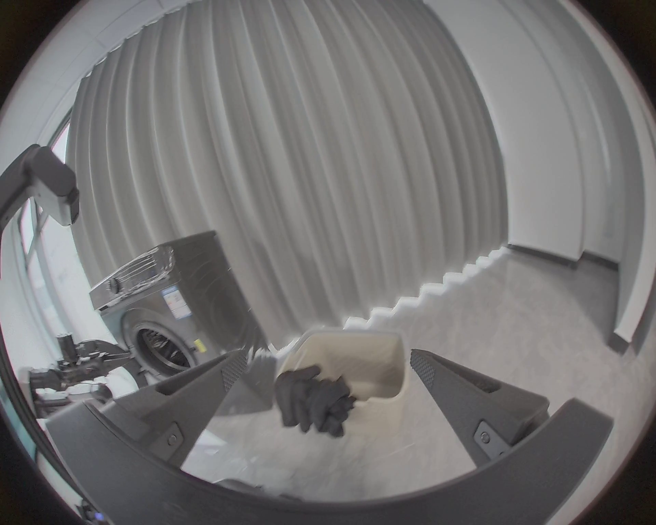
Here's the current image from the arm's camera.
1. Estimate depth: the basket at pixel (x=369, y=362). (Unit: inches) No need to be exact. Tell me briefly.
The z-distance from the camera to the basket at pixel (x=369, y=362) is 25 inches.
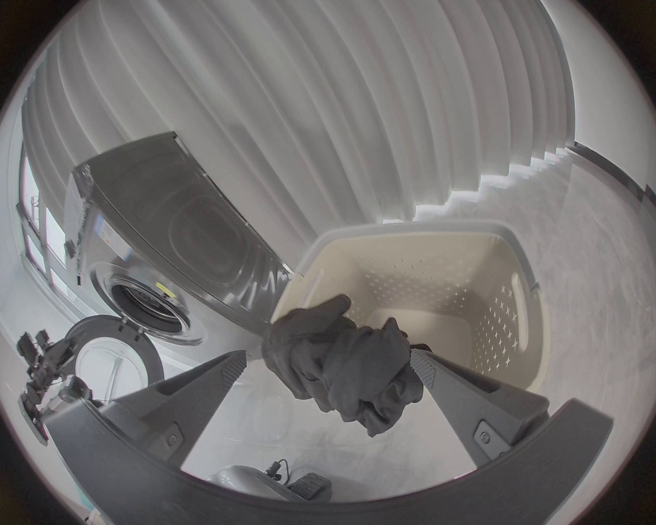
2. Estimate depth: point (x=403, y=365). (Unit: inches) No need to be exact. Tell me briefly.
The z-distance from the camera to point (x=403, y=365) is 7 inches.
